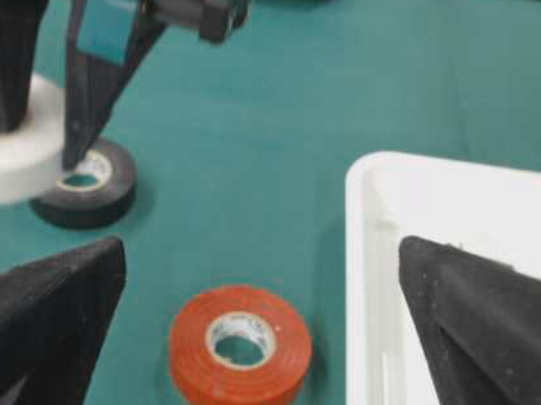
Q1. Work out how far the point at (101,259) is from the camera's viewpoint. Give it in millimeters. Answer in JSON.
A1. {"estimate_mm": 137}

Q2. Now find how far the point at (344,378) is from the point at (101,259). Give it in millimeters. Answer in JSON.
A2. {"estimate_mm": 319}

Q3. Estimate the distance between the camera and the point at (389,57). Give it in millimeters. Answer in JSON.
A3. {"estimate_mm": 661}

